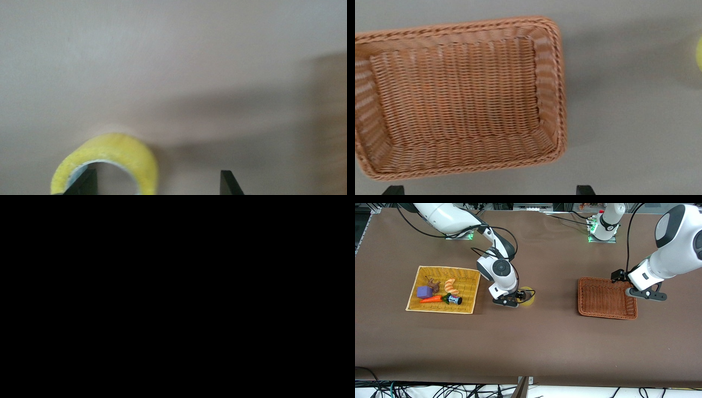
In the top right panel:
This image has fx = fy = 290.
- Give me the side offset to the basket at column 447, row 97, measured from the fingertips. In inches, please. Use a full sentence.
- Centering the tool tip on the basket at column 447, row 97 calls for a sideways translation of 3.9 in left.
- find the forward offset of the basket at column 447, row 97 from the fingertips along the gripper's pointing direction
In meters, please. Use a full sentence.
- The axial distance from the jaws to the basket at column 447, row 97 is 0.343 m.
